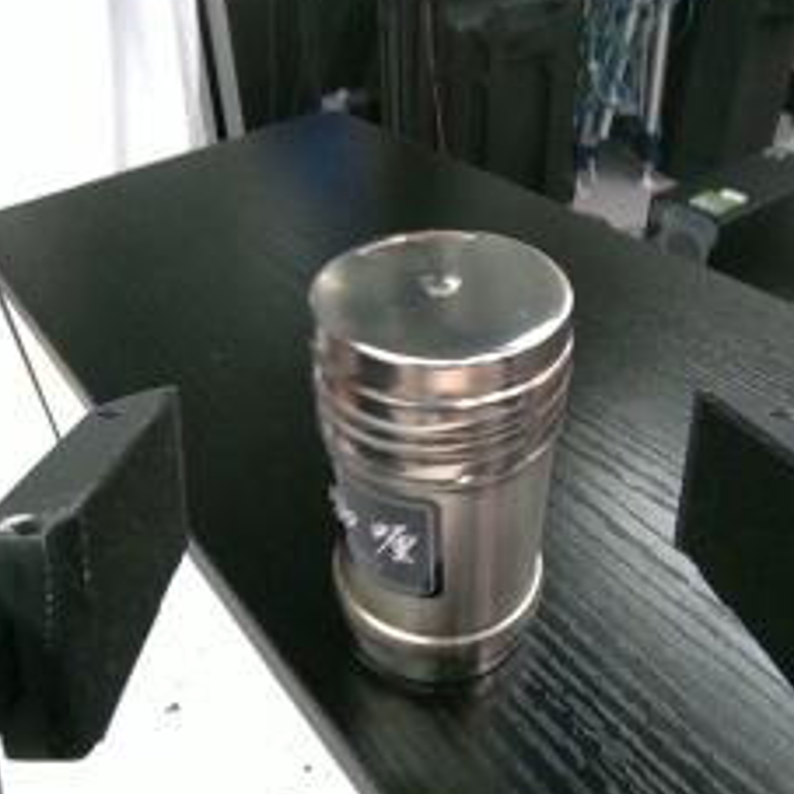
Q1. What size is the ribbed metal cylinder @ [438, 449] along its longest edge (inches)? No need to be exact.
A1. Around 3 in.

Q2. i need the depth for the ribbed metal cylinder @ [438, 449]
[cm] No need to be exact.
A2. Around 11 cm.

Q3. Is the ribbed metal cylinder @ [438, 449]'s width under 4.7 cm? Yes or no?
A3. Yes.

